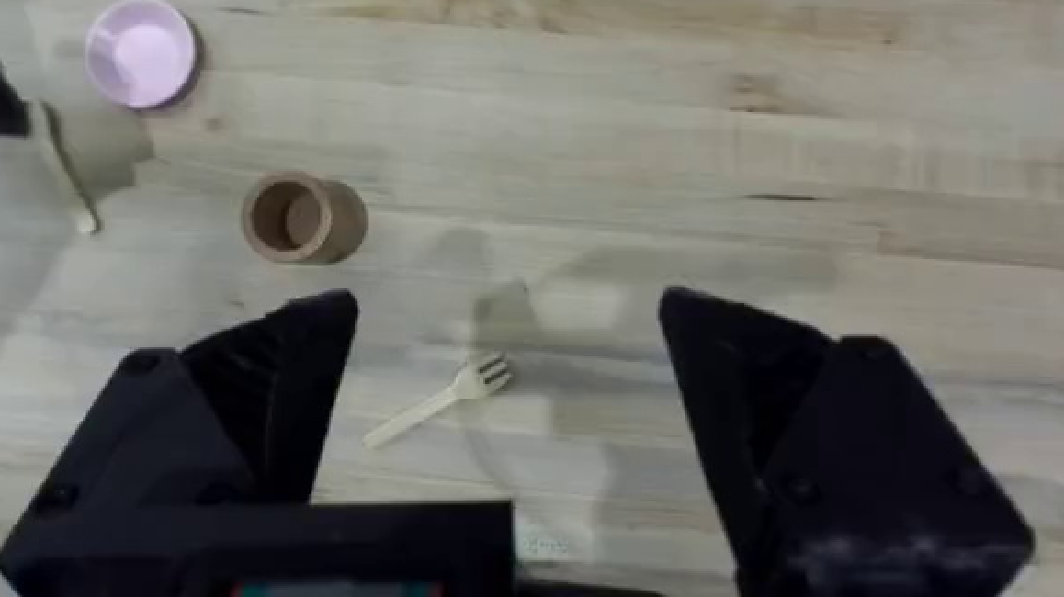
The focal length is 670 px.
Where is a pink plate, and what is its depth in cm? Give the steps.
Pixel: (140, 39)
Edge pixels: (87, 52), (195, 52)
Size in pixels = 195 - 87 = 108 px
Actual size: about 7.9 cm
Depth = focal length * actual size / size in pixels = 670 * 7.9 / 108 = 49.0 cm
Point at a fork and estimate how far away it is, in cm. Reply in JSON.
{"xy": [484, 373], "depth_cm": 46.4}
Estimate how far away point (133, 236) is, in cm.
48.3
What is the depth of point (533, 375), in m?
0.468
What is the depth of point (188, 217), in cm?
48.2
